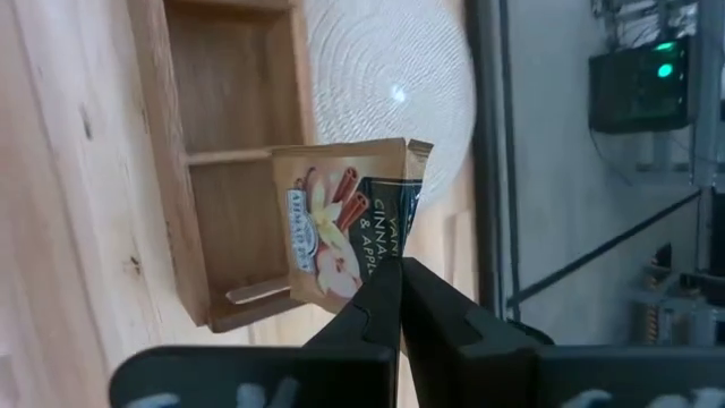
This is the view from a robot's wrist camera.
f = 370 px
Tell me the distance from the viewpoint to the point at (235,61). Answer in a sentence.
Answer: Seen from the camera, the point at (235,61) lies at a depth of 0.22 meters.
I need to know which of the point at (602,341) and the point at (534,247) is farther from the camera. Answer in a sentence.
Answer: For the point at (602,341) versus the point at (534,247), the deeper object is the point at (602,341).
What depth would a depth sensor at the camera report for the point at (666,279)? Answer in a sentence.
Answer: The estimated depth of the point at (666,279) from the camera is 3.34 meters.
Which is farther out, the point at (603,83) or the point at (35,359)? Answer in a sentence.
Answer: Ranking the point at (603,83) and the point at (35,359) by depth, the farther comes out as the point at (603,83).
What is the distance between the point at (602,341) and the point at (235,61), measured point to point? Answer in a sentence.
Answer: Taking depth into account, the point at (602,341) and the point at (235,61) are 3.49 meters apart.
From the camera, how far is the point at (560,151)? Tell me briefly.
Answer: The point at (560,151) is at a depth of 2.19 meters.
